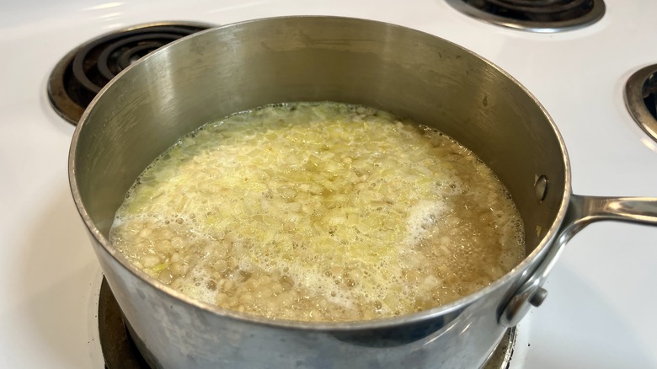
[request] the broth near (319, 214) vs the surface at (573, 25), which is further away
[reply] The surface at (573, 25)
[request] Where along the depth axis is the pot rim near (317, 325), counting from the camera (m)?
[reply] 0.24 m
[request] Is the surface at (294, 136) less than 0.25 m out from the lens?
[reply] No
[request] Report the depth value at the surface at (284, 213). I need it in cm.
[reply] 37 cm
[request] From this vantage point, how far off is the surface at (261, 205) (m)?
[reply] 0.38 m
